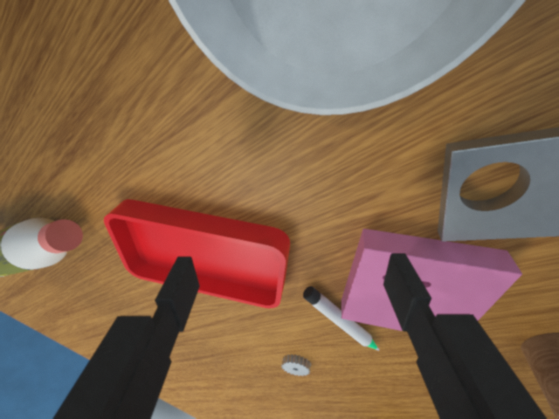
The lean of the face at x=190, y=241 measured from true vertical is 90°.
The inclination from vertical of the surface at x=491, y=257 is 0°.
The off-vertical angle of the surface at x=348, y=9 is 90°.
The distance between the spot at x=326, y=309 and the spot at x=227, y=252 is 11 centimeters.
